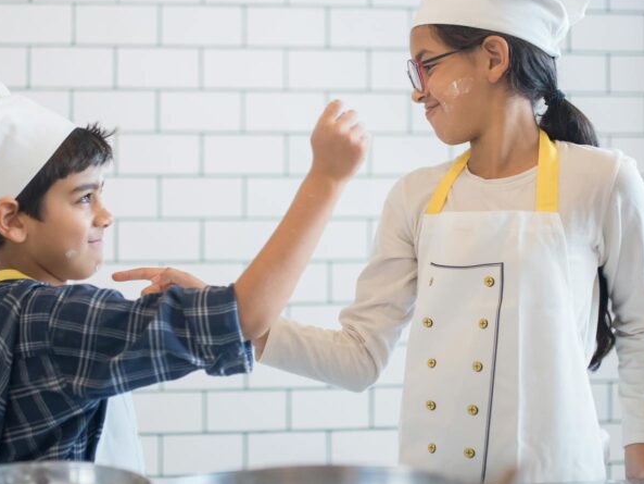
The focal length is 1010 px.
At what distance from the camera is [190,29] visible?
112 inches

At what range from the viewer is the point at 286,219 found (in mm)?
1234

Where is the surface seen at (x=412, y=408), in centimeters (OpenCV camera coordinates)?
(16, 29, 181)

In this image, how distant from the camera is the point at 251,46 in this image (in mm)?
2889

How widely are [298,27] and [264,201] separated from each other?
1.68 feet

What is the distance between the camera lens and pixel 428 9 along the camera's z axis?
1.89m

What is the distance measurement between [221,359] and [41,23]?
185 centimetres

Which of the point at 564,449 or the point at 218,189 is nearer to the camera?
the point at 564,449

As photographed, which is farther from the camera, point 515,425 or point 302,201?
point 515,425

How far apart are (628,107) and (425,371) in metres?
1.63

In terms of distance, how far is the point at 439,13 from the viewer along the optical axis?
1.87 meters

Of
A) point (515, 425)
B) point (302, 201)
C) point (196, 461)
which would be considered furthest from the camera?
point (196, 461)

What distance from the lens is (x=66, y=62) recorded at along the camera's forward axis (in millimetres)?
2786

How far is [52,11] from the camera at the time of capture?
9.11 ft

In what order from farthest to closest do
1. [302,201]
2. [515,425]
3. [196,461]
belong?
[196,461] → [515,425] → [302,201]

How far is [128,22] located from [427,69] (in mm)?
1222

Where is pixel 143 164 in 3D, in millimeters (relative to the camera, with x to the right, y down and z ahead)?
(-503, -218, 2827)

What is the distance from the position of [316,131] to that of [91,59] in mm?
1739

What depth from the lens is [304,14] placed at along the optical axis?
292cm

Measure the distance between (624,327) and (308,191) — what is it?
0.80m

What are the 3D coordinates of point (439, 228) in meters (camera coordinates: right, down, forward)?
(0.21, -0.02, 1.83)

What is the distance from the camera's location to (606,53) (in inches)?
122

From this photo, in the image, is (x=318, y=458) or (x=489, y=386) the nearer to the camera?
(x=489, y=386)
